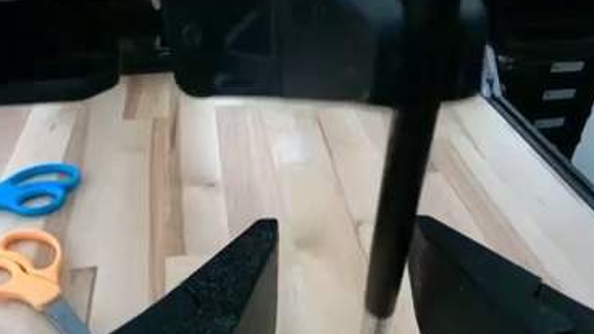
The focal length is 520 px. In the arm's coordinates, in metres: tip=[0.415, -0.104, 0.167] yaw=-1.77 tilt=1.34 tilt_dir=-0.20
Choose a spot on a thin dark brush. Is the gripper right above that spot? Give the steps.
Thin dark brush: at (410, 116)
Going straight down, the gripper lands at: (345, 237)
Offset right in the picture ≈ 0.005 m
Offset up in the picture ≈ -0.020 m (measured in the arm's xy plane; from this camera angle, the point appears above the landing spot)
Picture right, in the arm's axes = (cos(yaw), sin(yaw)) = (cos(-1.77), sin(-1.77)) = (-0.198, -0.980)
Picture up, in the arm's axes = (-sin(yaw), cos(yaw)) = (0.980, -0.198)
Move = offset right × picture right + offset up × picture up = 0.005 × (-0.198, -0.980) + (-0.020) × (0.980, -0.198) = (-0.021, -0.001) m
Goal = tip + move = (0.415, -0.104) + (-0.021, -0.001) = (0.394, -0.105) m
Distance to move = √((-0.021)² + (-0.001)²) = 0.021 m
Lined up (within 0.02 m)? 0.021 ≥ 0.02, so no
